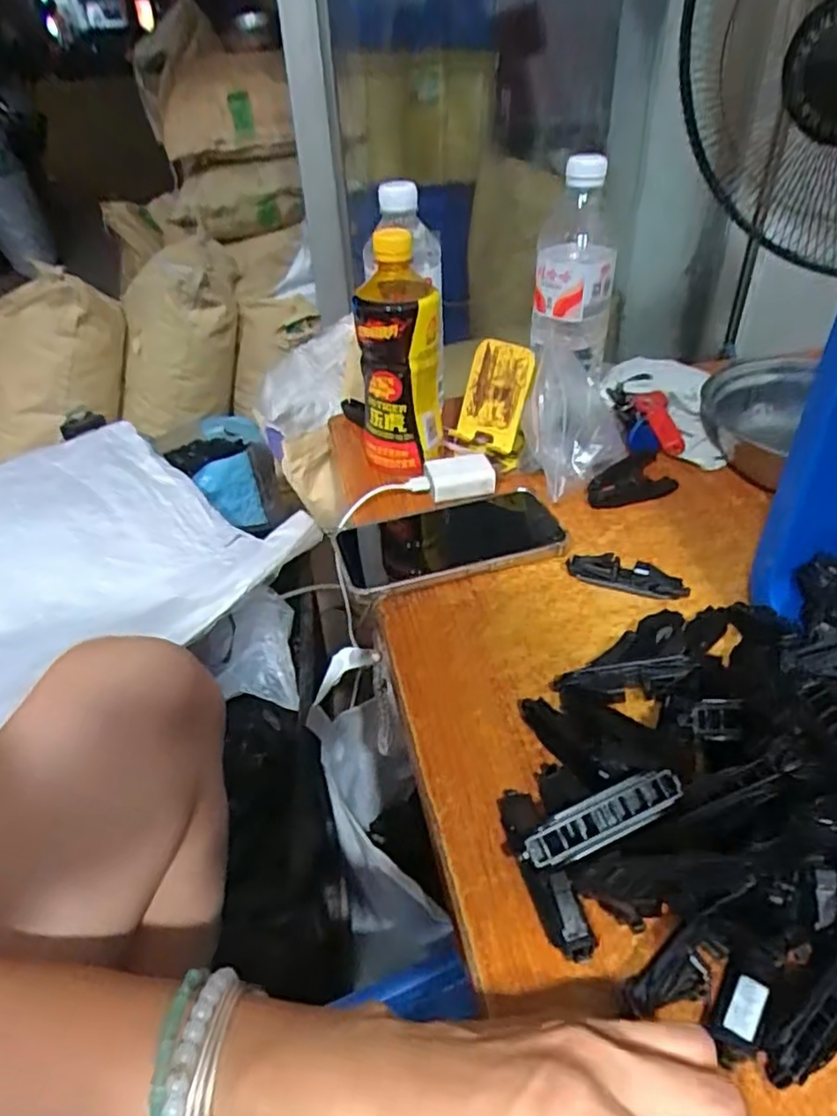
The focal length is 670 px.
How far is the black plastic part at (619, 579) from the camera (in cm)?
46.5
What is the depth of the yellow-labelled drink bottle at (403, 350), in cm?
56.6
